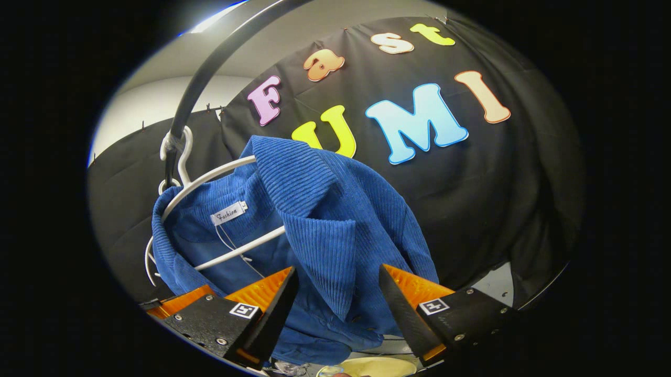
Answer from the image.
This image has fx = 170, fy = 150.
[request] The surface at (444, 217) or the surface at (234, 269): which one is farther away from the camera?
a. the surface at (444, 217)
b. the surface at (234, 269)
[reply] a
[request] distance from camera to the surface at (226, 234)?
a. 7.4 centimetres
b. 34.0 centimetres
c. 3.5 centimetres
d. 15.9 centimetres
[reply] d
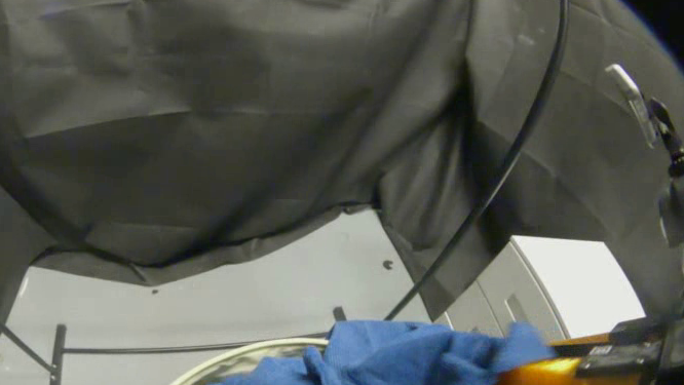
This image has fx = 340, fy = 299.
[request] The surface at (371, 264) or the surface at (378, 93): which one is farther away from the camera?
a. the surface at (378, 93)
b. the surface at (371, 264)
[reply] b
[request] distance from camera to the surface at (362, 73)?
a. 145.1 centimetres
b. 275.7 centimetres
c. 76.4 centimetres
[reply] c
